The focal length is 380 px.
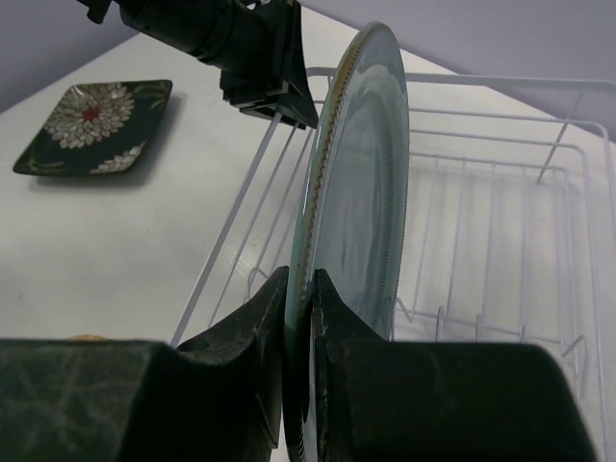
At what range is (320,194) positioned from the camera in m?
0.111

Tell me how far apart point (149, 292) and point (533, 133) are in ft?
1.607

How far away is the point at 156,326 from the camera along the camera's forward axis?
1.296 feet

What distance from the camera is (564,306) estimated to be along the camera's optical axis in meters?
0.346

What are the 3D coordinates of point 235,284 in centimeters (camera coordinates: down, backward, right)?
(6.0, -40.8, -8.7)

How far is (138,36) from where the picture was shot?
72.3cm

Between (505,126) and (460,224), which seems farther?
(505,126)

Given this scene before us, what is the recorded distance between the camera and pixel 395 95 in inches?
7.89

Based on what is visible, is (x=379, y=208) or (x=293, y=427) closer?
(x=293, y=427)

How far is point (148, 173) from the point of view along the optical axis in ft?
1.696

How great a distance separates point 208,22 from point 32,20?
1.919 ft

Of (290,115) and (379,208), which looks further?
(290,115)

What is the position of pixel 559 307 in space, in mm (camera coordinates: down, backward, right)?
(73, -346, 226)

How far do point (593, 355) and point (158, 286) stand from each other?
43.0 cm

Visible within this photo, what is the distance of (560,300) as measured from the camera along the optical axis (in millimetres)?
349

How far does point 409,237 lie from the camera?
40.6 cm

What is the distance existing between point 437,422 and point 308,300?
0.264 feet

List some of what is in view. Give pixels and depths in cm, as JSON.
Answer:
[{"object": "plate", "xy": [362, 173], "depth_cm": 19.9}]
